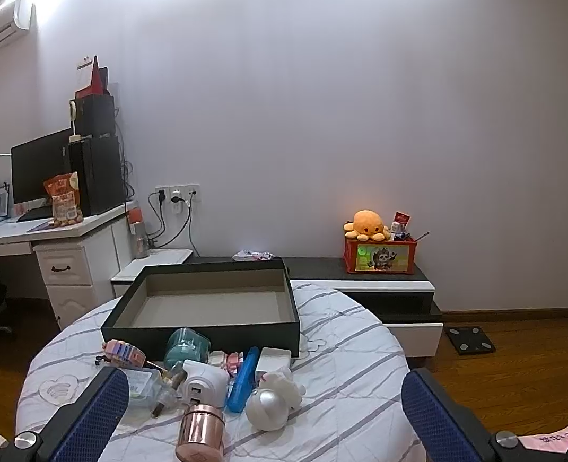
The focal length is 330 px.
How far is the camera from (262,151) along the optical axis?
157.7cm

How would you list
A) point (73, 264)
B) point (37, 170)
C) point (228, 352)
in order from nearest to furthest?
1. point (228, 352)
2. point (73, 264)
3. point (37, 170)

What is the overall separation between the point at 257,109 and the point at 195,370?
4.620 ft

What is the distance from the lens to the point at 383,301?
1.36m

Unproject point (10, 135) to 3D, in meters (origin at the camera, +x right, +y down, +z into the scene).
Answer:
(-1.794, -0.736, 1.560)

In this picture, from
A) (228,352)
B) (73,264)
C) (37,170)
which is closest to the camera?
(228,352)

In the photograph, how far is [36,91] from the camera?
58.52 inches

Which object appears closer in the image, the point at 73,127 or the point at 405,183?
the point at 73,127

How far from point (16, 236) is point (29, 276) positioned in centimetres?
96.2

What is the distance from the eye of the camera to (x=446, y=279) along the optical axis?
170.2cm

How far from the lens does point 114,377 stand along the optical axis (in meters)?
0.09

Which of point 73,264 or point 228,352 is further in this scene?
point 73,264

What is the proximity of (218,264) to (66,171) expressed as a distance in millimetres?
1179

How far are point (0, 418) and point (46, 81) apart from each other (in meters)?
1.90

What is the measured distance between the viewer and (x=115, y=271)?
141.3 cm

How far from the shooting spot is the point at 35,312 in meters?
1.83

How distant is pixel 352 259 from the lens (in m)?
1.48

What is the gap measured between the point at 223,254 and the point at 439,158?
1.26 metres

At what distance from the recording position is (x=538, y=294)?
1691 millimetres

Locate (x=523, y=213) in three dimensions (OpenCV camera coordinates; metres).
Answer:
(1.430, -0.163, 1.574)

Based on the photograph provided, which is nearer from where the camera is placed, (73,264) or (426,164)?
(73,264)

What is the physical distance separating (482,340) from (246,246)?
4.676 feet

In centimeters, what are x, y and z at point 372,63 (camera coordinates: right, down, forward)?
(44.0, -84.0, 143.8)
